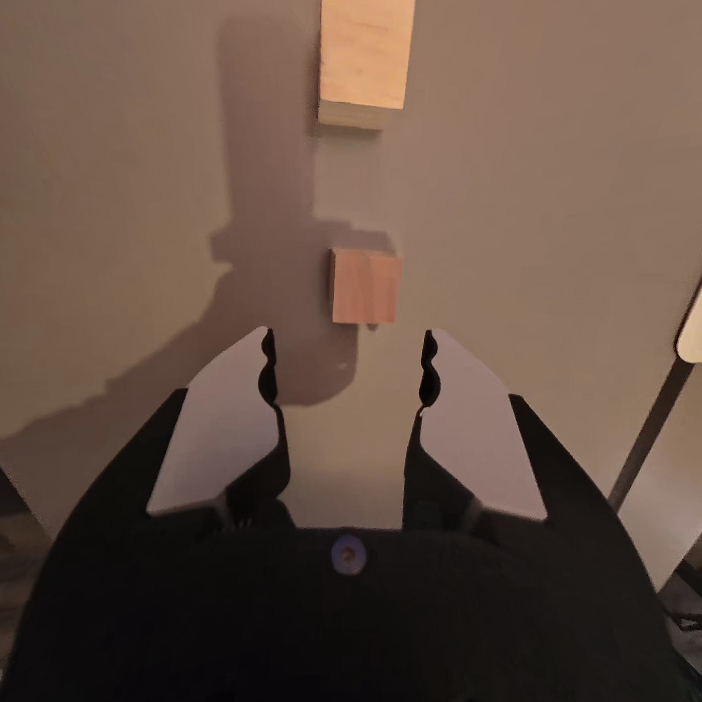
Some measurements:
[request] What's the range from the camera to point (166, 363)?
[reply] 21.3 cm
[request] What's the range from the camera to point (124, 229)?
[reply] 17.5 cm
[request] What's the range from the camera to point (50, 374)?
[reply] 20.5 cm
[request] What's the range from the camera to point (195, 470)?
[reply] 6.6 cm
[request] What's the range from the camera to point (64, 175)?
[reply] 16.1 cm
[request] What's the range from the camera to point (169, 36)?
[reply] 14.5 cm
[request] Estimate the real-world distance between point (166, 363) and point (64, 175).
[reply] 12.0 cm
[request] Find the depth of point (465, 316).
[reply] 22.7 cm
